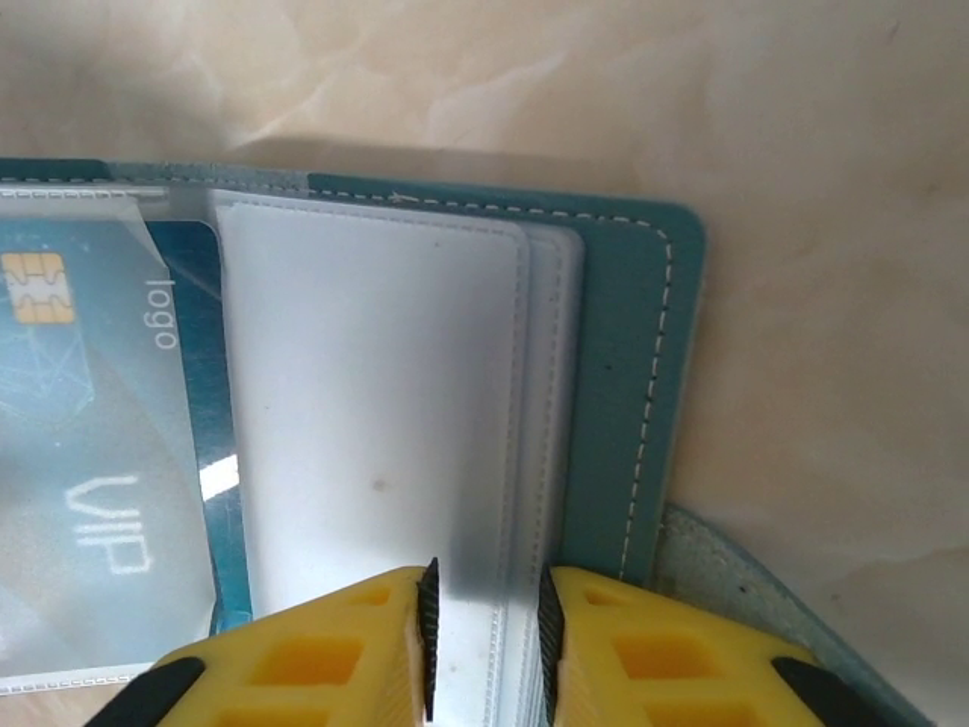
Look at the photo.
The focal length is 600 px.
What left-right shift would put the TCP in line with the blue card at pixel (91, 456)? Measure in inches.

2.7 inches to the left.

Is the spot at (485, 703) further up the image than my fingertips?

No.

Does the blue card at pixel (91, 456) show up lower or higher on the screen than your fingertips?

Higher.

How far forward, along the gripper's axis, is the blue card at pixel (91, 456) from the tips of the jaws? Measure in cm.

Approximately 1.6 centimetres.

